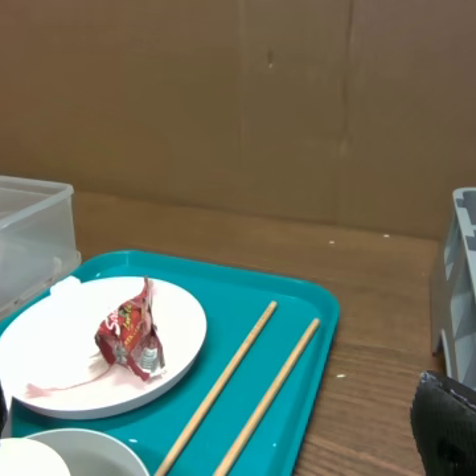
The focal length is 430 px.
**Question:** To slip past the crinkled red-and-white snack wrapper at pixel (128, 329) without contact, should the gripper travel along the left or right part of the frame?
**Answer:** right

**Question:** If you swept your gaze across the photo from one side edge to the other, which edge, left or right, should you start from to reach the crinkled red-and-white snack wrapper at pixel (128, 329) as late as possible?
**Answer:** right

